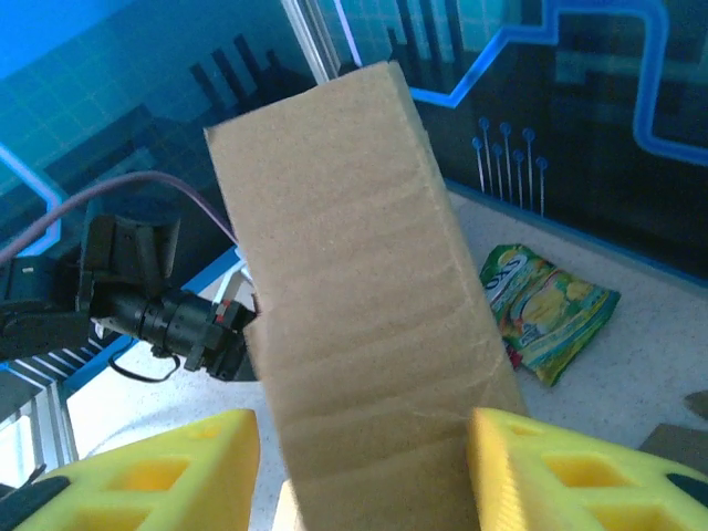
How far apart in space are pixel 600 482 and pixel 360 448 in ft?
0.156

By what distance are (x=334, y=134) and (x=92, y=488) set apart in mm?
84

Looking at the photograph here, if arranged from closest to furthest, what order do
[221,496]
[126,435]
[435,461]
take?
[221,496], [435,461], [126,435]

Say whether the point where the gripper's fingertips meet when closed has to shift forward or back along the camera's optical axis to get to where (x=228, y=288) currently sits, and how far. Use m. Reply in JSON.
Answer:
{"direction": "forward", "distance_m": 0.292}

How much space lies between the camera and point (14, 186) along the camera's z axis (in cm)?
61.0

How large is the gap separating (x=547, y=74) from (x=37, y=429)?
906 millimetres

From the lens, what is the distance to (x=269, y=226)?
10.5 cm

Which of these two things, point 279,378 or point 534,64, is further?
point 534,64

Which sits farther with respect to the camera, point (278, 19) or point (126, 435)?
point (278, 19)

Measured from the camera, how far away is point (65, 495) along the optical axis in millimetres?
60

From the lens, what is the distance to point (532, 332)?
1.588ft

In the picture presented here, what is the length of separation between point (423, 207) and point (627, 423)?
0.439 m

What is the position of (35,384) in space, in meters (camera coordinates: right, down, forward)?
(-0.558, 0.200, 0.748)

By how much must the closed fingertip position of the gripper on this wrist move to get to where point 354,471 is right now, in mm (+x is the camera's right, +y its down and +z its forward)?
(-2, 10, 3)

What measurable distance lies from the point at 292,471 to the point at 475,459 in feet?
0.133

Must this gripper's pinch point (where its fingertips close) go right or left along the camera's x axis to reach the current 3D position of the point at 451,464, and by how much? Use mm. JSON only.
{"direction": "right", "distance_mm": 19}

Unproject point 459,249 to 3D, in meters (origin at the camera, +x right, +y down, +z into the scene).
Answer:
(0.024, -0.005, 0.100)

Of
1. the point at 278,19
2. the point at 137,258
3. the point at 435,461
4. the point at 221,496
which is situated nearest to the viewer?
the point at 221,496

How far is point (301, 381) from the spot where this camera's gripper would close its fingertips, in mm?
18

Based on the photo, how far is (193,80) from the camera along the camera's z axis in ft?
2.252

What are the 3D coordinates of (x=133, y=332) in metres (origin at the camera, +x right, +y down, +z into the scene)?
(-0.198, 0.056, 0.383)

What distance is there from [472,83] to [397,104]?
53.6cm

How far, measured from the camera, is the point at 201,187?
0.771m

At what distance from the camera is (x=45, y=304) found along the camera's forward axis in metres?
0.338

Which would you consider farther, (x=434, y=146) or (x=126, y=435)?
(x=434, y=146)

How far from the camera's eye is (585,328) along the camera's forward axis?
0.472 metres

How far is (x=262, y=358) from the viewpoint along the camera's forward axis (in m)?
0.102
